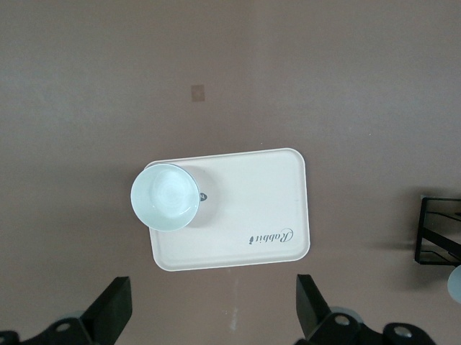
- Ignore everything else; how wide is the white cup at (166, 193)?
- 120 mm
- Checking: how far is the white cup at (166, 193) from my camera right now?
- 521 mm
